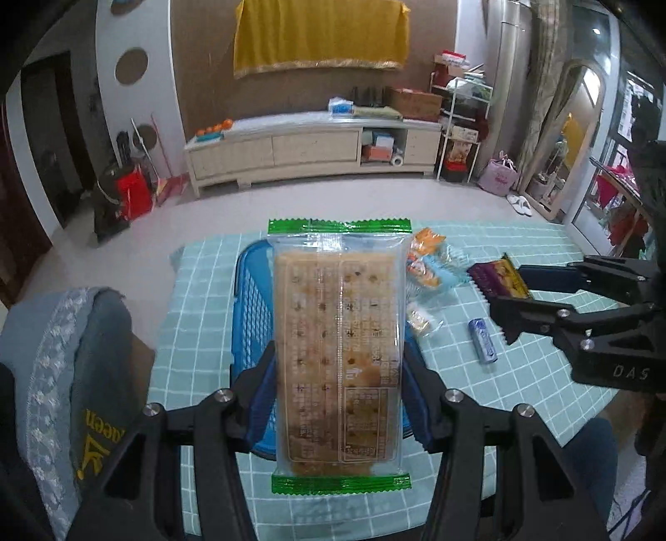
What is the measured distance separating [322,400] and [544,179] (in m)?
2.63

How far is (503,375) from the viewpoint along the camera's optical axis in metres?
0.32

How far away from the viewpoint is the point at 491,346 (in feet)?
1.13

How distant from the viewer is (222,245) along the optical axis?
0.51 meters

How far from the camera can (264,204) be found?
1.42 m

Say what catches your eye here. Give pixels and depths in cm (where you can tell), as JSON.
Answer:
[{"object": "small blue tube", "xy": [483, 339], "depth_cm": 35.5}, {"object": "blue mesh basket", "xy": [250, 300]}, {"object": "grey-blue cover", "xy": [63, 366]}]

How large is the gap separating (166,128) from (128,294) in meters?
1.29

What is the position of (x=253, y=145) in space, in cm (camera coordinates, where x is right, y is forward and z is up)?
(-51.9, 136.3, 82.6)

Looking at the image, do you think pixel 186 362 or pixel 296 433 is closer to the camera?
pixel 296 433

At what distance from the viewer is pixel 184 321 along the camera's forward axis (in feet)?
1.25

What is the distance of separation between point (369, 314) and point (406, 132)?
1.74 m

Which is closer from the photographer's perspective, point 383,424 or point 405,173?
point 383,424

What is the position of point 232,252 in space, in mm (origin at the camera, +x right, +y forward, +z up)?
(-220, 499, 56)

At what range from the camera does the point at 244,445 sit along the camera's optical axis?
0.06 meters

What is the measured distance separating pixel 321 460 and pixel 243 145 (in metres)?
1.65

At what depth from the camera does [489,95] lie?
3.858 feet

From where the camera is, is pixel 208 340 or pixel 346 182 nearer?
pixel 208 340

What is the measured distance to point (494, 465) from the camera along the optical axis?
0.23m
